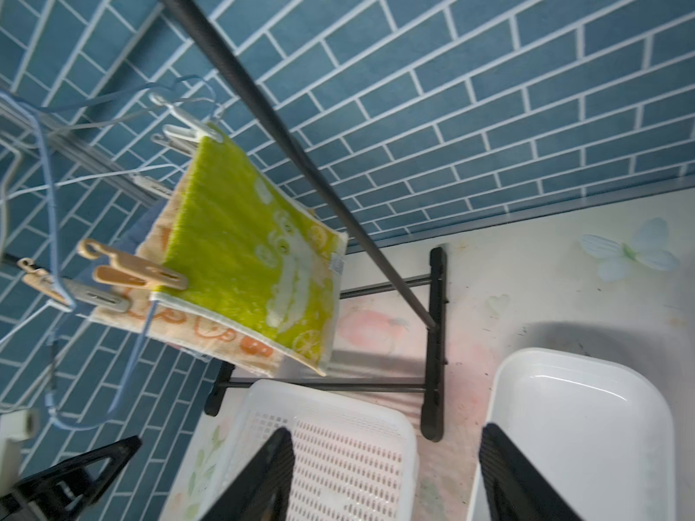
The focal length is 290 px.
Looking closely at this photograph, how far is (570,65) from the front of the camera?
33.8 centimetres

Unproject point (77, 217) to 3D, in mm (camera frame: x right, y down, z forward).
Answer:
(-579, -86, 707)

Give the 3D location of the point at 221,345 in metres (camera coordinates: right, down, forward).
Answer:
(-0.173, 0.112, 0.429)

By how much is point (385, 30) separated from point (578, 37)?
0.740 ft

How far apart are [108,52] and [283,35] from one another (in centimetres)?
29.6

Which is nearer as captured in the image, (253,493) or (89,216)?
(253,493)

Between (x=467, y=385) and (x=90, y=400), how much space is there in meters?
0.769

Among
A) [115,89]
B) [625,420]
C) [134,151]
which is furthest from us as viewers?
[134,151]

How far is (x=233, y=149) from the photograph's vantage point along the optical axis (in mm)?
396

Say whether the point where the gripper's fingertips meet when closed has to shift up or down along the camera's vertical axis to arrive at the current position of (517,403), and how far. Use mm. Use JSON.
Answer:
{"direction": "down", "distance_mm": 125}

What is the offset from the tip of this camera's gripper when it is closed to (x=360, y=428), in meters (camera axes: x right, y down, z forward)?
(0.013, 0.210, 0.390)

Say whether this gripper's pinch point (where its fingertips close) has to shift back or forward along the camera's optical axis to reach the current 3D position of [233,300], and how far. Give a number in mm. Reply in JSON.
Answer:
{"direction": "forward", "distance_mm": 227}

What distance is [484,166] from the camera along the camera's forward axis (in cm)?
48.2

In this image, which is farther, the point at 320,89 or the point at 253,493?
the point at 320,89

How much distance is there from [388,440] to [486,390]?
16.7 centimetres

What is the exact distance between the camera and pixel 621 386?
0.287 meters

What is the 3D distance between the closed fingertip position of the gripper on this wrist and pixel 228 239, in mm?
291

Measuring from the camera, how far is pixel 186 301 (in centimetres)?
28.1

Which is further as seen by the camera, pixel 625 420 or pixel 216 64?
pixel 625 420

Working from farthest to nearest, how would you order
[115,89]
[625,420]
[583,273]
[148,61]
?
1. [115,89]
2. [148,61]
3. [583,273]
4. [625,420]

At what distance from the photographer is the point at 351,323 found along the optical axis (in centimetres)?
62.1

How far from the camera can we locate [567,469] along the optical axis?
307 millimetres

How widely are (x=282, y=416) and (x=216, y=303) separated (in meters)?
0.355

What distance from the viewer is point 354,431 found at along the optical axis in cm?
48.7

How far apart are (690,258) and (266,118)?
528 millimetres

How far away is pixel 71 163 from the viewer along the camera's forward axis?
2.332 ft

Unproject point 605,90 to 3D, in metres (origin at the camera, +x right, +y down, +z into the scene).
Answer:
(0.330, -0.203, 0.346)
